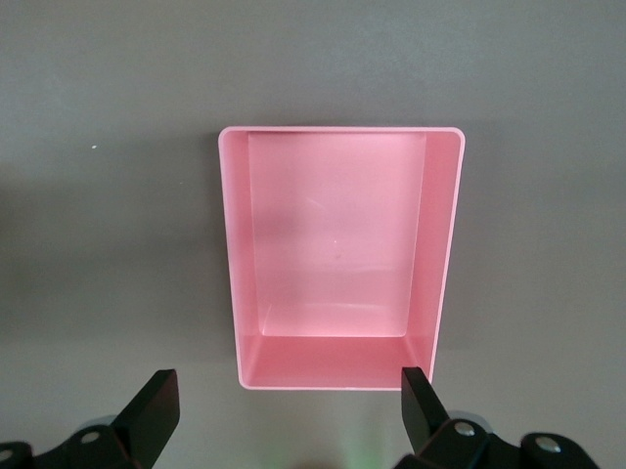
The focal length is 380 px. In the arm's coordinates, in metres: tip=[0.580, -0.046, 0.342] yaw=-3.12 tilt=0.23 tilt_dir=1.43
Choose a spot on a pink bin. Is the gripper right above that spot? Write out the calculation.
Pink bin: pixel (339, 212)
Where the gripper would land: (313, 192)
Offset right in the picture: about 0.033 m
Offset up in the picture: about -0.028 m
Picture right, in the arm's axes = (cos(yaw), sin(yaw)) = (cos(-3.12), sin(-3.12)) = (-1.000, -0.022)
Picture up, in the arm's axes = (-sin(yaw), cos(yaw)) = (0.022, -1.000)
Move = offset right * picture right + offset up * picture up = 0.033 * (-1.000, -0.022) + (-0.028) * (0.022, -1.000) = (-0.034, 0.027) m
New position = tip + move = (0.580, -0.046) + (-0.034, 0.027) = (0.546, -0.019) m
Length of the move = sqrt((-0.034)^2 + 0.027^2) = 0.043 m
Lined up (within 0.02 m)? 0.043 >= 0.02, so no
